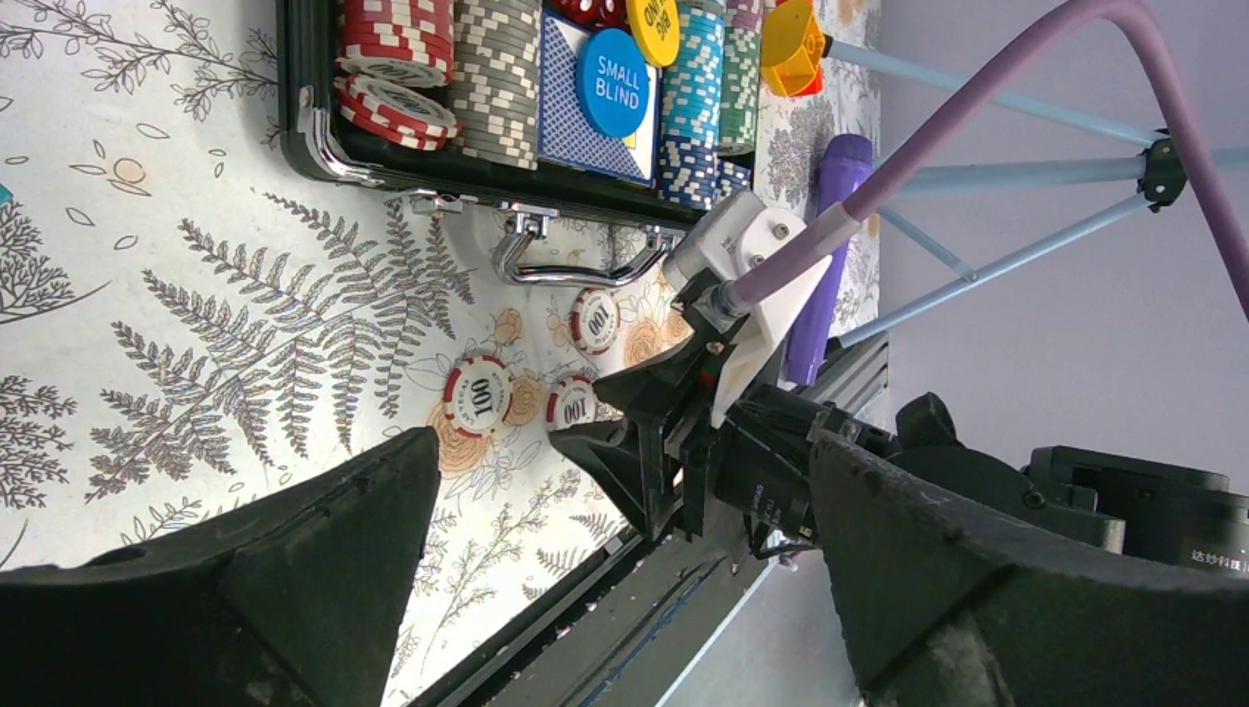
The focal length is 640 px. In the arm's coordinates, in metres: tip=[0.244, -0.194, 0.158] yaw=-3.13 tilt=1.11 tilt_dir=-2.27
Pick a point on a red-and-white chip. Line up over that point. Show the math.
Red-and-white chip: at (475, 394)
Spot straight below the gripper: (308, 377)
Gap right in the image ≈ 0.076 m
Gap up in the image ≈ -0.017 m
Image right, in the arm's axes = (cos(yaw), sin(yaw)) = (cos(-3.13), sin(-3.13)) = (-1.000, -0.012)
Image up, in the arm's axes = (-sin(yaw), cos(yaw)) = (0.012, -1.000)
Move = gap right × image right + gap up × image up = 0.076 × (-1.000, -0.012) + (-0.017) × (0.012, -1.000) = (-0.076, 0.016) m
New position = tip + move = (0.244, -0.194) + (-0.076, 0.016) = (0.168, -0.178) m
Distance to move = √((-0.076)² + 0.016²) = 0.078 m
Lined up already (within 0.02 m)? 0.078 ≥ 0.02, so no
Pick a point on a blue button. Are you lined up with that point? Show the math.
Blue button: at (613, 81)
Spot straight below the gripper: (308, 377)
Gap right in the image ≈ 0.138 m
Gap up in the image ≈ 0.133 m
Image right, in the arm's axes = (cos(yaw), sin(yaw)) = (cos(-3.13), sin(-3.13)) = (-1.000, -0.012)
Image up, in the arm's axes = (-sin(yaw), cos(yaw)) = (0.012, -1.000)
Move = gap right × image right + gap up × image up = 0.138 × (-1.000, -0.012) + 0.133 × (0.012, -1.000) = (-0.136, -0.135) m
New position = tip + move = (0.244, -0.194) + (-0.136, -0.135) = (0.108, -0.329) m
Distance to move = √((-0.136)² + (-0.135)²) = 0.192 m
Lined up (within 0.02 m)? 0.192 ≥ 0.02, so no
